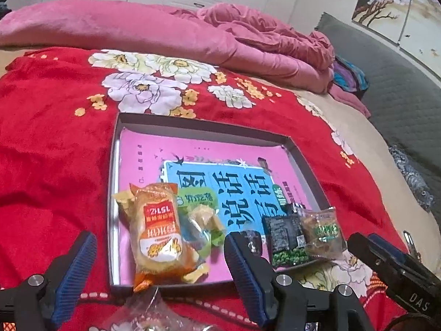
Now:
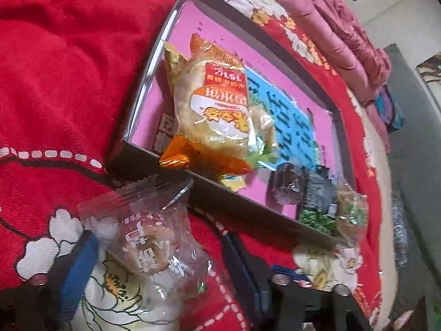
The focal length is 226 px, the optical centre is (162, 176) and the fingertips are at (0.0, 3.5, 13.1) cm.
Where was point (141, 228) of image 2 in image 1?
[139, 325]
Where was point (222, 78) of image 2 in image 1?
[156, 215]
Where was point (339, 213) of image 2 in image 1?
[308, 240]
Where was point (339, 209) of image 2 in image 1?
[306, 237]
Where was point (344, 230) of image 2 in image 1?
[317, 252]
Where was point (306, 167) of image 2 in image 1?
[269, 216]
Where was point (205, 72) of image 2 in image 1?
[144, 216]
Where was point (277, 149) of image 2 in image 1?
[230, 224]
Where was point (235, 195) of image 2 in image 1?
[194, 286]
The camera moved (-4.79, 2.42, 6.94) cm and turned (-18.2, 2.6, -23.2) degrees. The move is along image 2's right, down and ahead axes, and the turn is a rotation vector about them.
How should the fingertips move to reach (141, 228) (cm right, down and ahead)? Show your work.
In image 1: (139, 325)
Lens distortion: too large to triangulate
Estimated depth: about 9.3 cm
Right of the camera = (x - centre x) * depth / focal length = (141 - 162) * 9.3 / 226 = -0.9 cm
Down from the camera = (y - centre y) * depth / focal length = (228 - 176) * 9.3 / 226 = 2.1 cm
From the fingertips = (right, down, depth) - fingertips = (-0.9, 2.1, 9.3) - (0.0, 3.5, 13.1) = (-0.9, -1.4, -3.8) cm
Would closing now pinch that exact spot? no
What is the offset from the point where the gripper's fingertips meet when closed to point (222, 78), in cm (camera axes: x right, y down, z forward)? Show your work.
In image 1: (156, 215)
Lens distortion: noticeable, but triangulation still works here
With the camera's turn undone = (156, 215) rotated by (18.2, -2.6, 23.2) degrees = (145, 137)
Disparity in x = 145 - 222 = -77 px
Pixels from centre = 145 - 162 = -17 px
Depth = (focal length * move right - pixels from centre * move ahead) / disparity = (226 * (-4.79) - (-17) * 6.94) / (-77) = (-1082.54 - (-117.98)) / (-77) = -964.56 / (-77) = 12.5 cm
Right of the camera: about 3.6 cm
Down from the camera: about -6.0 cm
From the fingertips = (right, down, depth) - fingertips = (3.6, -6.0, 12.5) - (0.0, 3.5, 13.1) = (3.6, -9.5, -0.6) cm
Would closing now pinch that exact spot? no
